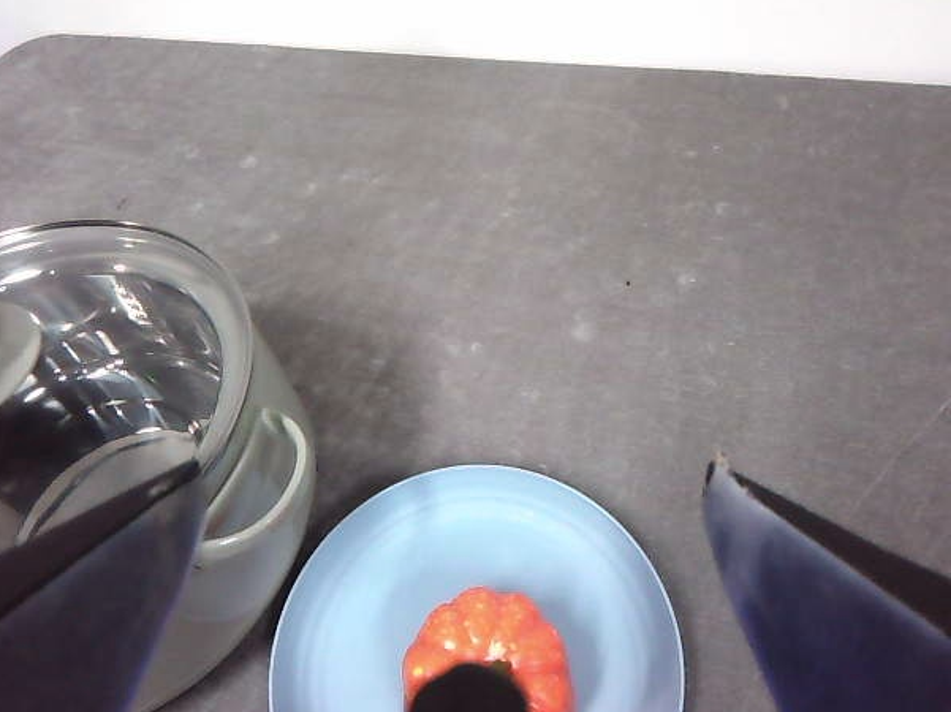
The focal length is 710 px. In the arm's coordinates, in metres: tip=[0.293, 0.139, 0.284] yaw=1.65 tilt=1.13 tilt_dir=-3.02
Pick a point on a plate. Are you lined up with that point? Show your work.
Plate: at (350, 598)
Going straight down, the gripper lands: below the image
Offset right in the image ≈ -0.078 m
Offset up in the image ≈ 0.094 m
Image right, in the arm's axes = (cos(yaw), sin(yaw)) = (cos(1.65), sin(1.65)) = (-0.079, 0.997)
Image up, in the arm's axes = (-sin(yaw), cos(yaw)) = (-0.997, -0.079)
Move = offset right · image right + offset up · image up = -0.078 · (-0.079, 0.997) + 0.094 · (-0.997, -0.079) = (-0.088, -0.085) m
New position = tip + move = (0.293, 0.139) + (-0.088, -0.085) = (0.205, 0.054) m
Length of the move = √((-0.088)² + (-0.085)²) = 0.122 m
Lined up (within 0.02 m)? 0.122 ≥ 0.02, so no
